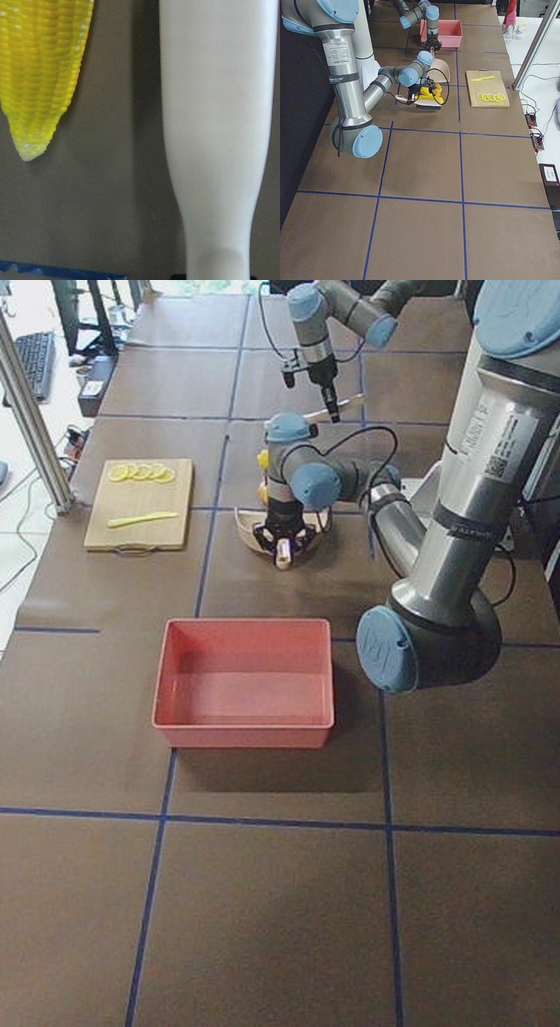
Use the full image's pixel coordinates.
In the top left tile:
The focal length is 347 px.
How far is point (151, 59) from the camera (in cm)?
21.4
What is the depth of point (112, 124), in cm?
22.9
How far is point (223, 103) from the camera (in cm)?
11.7
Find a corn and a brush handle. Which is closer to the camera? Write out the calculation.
Corn: at (45, 28), depth ≈ 17.4 cm
Brush handle: at (219, 80), depth ≈ 11.6 cm
Compare the depths: 11.6 < 17.4
Closer: brush handle
